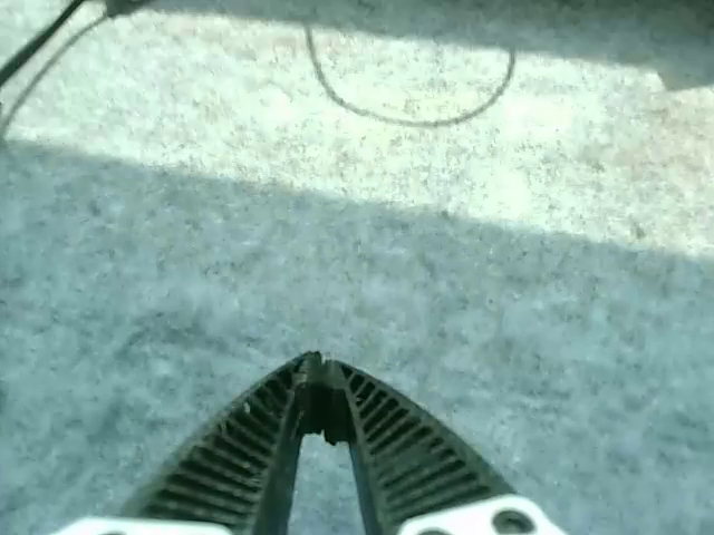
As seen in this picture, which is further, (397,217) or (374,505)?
(397,217)

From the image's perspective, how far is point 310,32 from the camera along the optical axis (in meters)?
0.240

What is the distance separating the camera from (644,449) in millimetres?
158

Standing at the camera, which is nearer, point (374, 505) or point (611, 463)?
point (374, 505)

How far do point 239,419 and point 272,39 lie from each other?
0.646 feet

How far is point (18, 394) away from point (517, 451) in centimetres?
16.0

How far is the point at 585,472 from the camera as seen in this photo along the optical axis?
155 millimetres

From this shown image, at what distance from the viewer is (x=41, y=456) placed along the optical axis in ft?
0.504

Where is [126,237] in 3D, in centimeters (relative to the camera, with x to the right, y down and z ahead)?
(-9.1, -1.1, 18.8)

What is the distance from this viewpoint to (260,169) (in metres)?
0.203

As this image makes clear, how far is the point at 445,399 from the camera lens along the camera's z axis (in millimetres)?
164

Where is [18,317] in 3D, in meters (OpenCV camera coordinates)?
(-0.121, 0.017, 0.173)

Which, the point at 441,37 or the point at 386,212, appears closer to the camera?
the point at 386,212

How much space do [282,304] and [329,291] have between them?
0.056ft

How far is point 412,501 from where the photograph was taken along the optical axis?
0.081 m

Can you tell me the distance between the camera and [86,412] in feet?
0.523

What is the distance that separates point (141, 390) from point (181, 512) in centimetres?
9.7

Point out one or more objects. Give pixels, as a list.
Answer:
- thin wire (422, 123)
